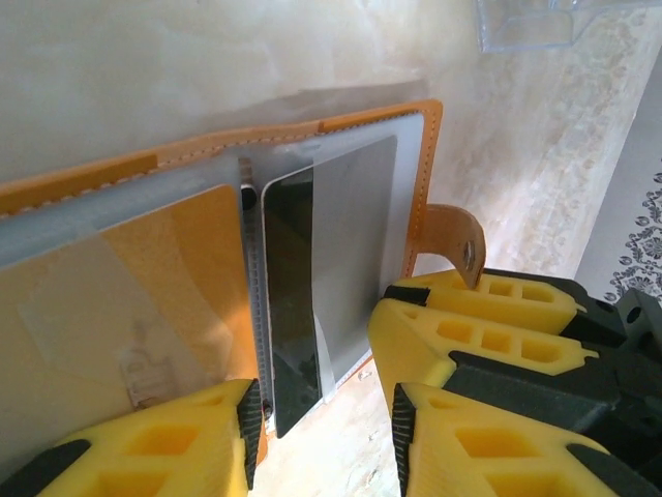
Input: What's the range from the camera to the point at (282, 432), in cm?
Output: 12.5 cm.
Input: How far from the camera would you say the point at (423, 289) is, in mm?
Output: 144 mm.
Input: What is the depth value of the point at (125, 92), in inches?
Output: 2.8 in.
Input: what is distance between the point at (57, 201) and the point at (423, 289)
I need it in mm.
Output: 113 mm.
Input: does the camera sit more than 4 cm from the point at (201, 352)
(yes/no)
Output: Yes.
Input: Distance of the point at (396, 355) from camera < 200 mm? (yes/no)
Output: Yes.
